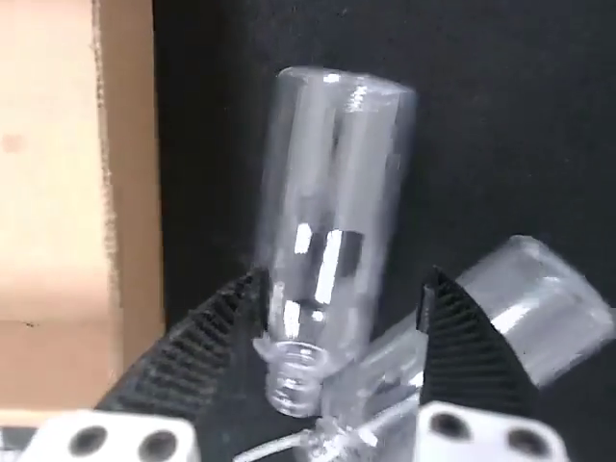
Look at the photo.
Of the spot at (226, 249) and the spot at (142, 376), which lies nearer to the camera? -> the spot at (142, 376)
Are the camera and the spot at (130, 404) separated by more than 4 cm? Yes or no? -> yes
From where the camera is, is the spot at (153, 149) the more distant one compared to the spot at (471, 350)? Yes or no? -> yes
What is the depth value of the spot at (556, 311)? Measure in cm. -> 14.9 cm
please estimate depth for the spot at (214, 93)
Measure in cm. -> 15.9 cm
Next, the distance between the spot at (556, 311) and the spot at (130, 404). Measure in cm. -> 13.6 cm
